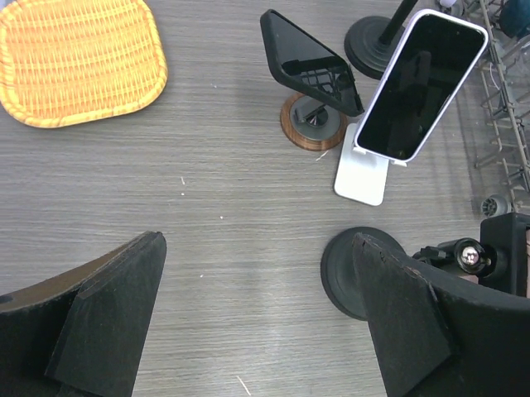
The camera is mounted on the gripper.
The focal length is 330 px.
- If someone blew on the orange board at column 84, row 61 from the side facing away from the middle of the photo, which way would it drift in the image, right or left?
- Right
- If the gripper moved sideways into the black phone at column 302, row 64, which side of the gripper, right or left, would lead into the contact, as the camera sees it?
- Right
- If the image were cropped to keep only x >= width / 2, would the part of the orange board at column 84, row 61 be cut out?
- Yes
